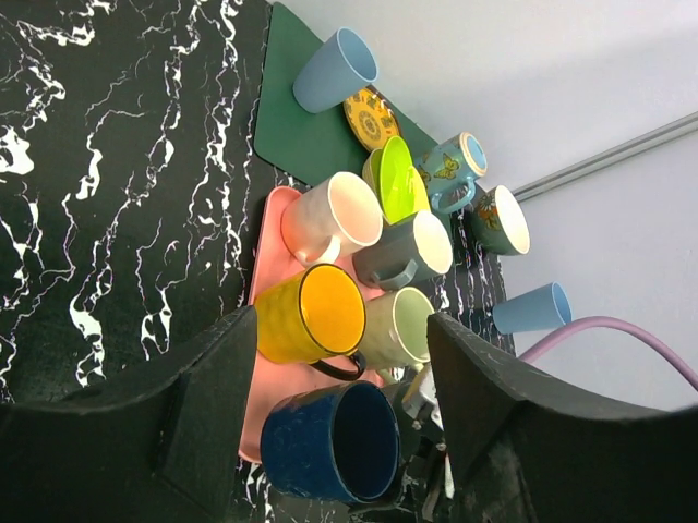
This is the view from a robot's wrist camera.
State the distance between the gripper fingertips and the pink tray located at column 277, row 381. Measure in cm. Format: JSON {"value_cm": 30.7}
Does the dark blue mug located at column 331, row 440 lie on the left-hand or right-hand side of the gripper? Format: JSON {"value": "left"}
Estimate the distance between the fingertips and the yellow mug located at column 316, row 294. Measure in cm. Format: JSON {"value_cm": 27.6}
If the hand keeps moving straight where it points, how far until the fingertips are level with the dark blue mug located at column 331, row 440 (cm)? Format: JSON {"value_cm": 1.7}
